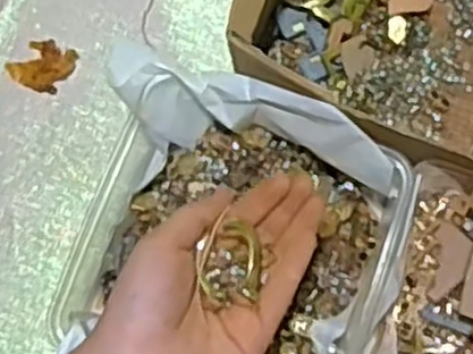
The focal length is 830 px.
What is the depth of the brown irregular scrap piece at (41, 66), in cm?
53.8
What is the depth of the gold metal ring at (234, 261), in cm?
40.7
